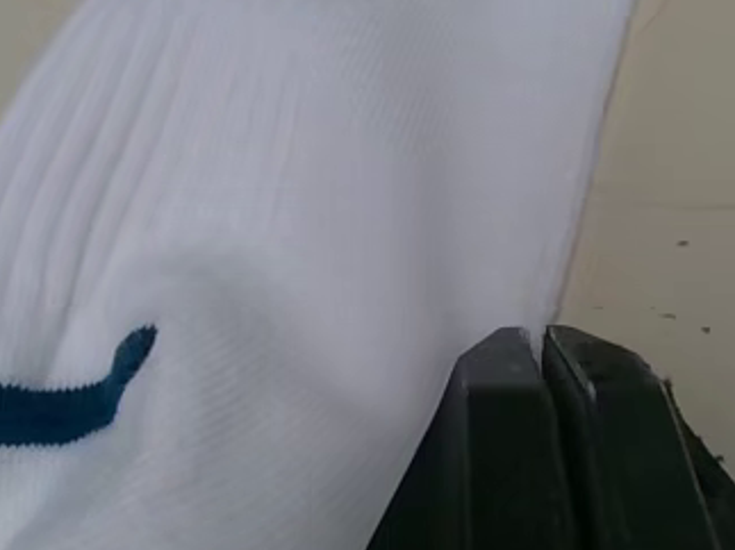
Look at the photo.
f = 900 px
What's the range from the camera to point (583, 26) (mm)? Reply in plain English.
Relative to the camera, point (583, 26) sits at a depth of 117 millimetres.
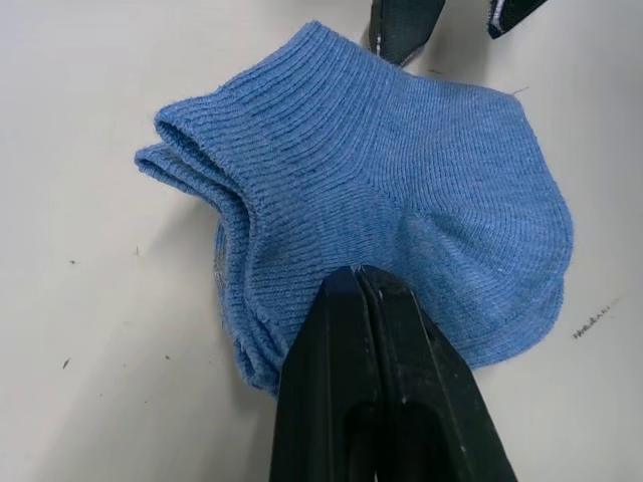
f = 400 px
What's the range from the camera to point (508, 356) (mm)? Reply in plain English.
Relative to the camera, point (508, 356) sits at a depth of 84 millimetres.
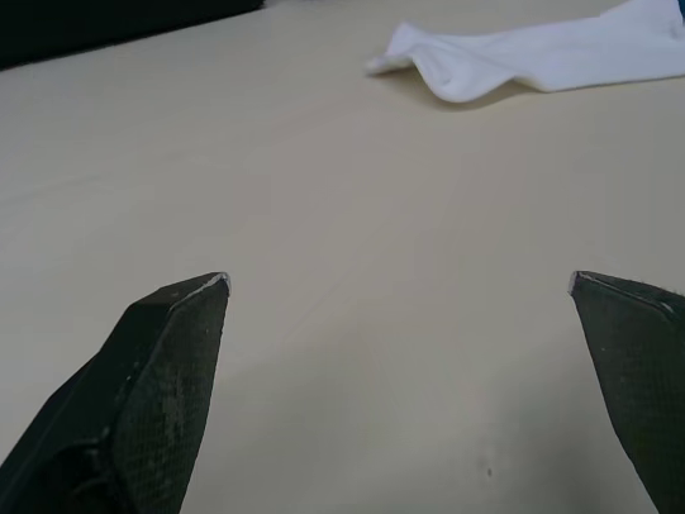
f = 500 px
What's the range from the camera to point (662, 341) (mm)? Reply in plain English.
Relative to the camera, point (662, 341) sits at a depth of 71 millimetres.
